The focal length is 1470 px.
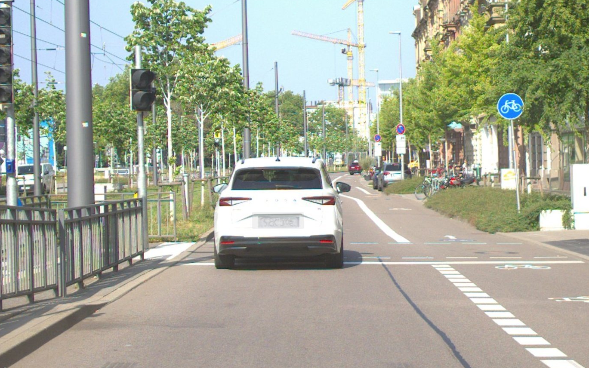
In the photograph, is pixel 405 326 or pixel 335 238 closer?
pixel 405 326

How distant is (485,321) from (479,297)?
240 centimetres

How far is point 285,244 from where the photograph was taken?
19.6 metres

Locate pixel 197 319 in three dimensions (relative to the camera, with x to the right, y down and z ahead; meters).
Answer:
(-0.92, 1.27, 13.99)

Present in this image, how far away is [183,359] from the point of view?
11.1 meters

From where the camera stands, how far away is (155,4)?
115 ft

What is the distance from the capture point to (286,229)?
19.5m

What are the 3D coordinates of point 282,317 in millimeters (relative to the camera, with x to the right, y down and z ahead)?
(-110, 1257, 13982)

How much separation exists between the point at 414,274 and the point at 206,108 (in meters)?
26.7

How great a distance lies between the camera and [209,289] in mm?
17252

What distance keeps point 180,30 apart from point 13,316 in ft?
74.3

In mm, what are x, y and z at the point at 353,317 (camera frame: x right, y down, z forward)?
(560, 1258, 14005)

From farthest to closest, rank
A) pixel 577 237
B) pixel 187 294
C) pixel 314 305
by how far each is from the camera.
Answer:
pixel 577 237
pixel 187 294
pixel 314 305

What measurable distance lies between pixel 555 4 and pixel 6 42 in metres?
17.9

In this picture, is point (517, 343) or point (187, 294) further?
point (187, 294)

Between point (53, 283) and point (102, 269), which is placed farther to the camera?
point (102, 269)

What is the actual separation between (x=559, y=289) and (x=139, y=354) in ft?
23.2

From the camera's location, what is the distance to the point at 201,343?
12.1m

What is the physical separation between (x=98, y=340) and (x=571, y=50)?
2309 cm

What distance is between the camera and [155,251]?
23.3 metres

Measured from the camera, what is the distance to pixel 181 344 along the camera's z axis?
12.0 metres

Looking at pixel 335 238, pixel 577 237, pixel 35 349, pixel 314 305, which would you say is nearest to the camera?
pixel 35 349

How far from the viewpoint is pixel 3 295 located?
43.1ft
